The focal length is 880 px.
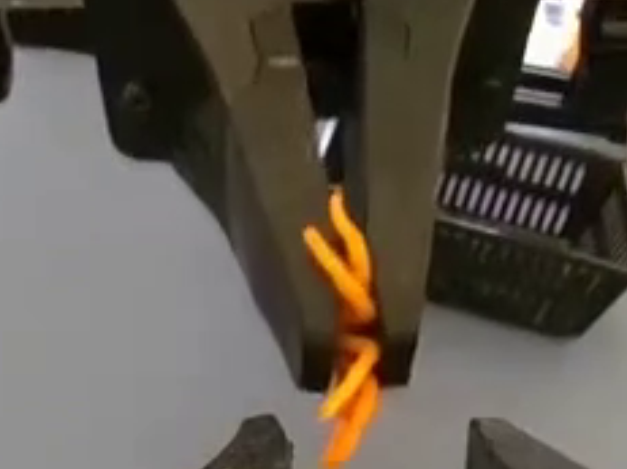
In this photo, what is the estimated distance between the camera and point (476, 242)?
1.271 feet

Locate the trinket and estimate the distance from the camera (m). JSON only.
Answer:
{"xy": [340, 277], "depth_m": 0.103}

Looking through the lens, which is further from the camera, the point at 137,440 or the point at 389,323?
the point at 137,440

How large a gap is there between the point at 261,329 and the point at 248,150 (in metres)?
0.269

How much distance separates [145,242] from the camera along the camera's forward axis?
0.410 m

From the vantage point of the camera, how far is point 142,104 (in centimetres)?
15.2

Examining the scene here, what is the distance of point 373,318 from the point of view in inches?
4.11

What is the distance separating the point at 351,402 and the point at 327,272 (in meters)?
0.016

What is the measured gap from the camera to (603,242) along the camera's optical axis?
447 mm

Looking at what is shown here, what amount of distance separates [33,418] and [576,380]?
23.5 cm

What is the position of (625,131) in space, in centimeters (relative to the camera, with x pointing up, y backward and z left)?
(6.8, -60.7, -20.8)

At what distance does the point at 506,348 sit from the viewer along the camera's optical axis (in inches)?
15.85

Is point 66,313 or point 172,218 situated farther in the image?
point 172,218

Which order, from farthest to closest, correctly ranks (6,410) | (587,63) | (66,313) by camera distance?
1. (66,313)
2. (6,410)
3. (587,63)

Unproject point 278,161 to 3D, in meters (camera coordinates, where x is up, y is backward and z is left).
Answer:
(0.009, -0.112, 0.005)

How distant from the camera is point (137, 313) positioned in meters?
0.367

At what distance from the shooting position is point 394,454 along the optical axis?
1.090 ft

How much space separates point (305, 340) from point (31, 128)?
15.92 inches
